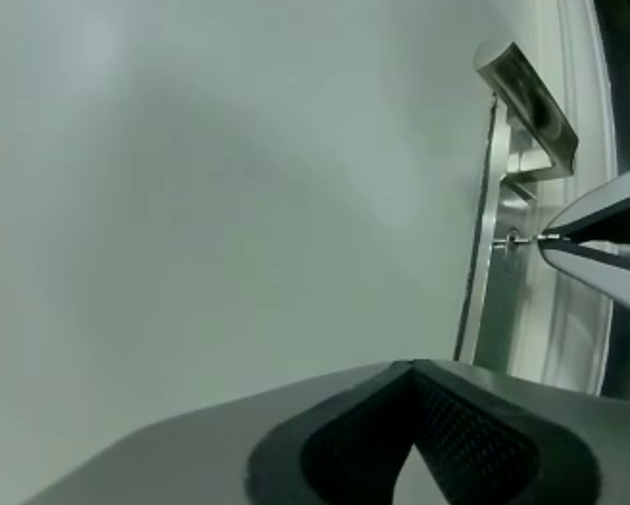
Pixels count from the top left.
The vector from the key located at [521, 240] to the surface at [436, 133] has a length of 11.6 cm.
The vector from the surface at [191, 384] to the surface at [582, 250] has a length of 22.6 cm.
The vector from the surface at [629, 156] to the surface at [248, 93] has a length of 61.7 cm.
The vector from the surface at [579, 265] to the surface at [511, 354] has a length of 10.2 cm.
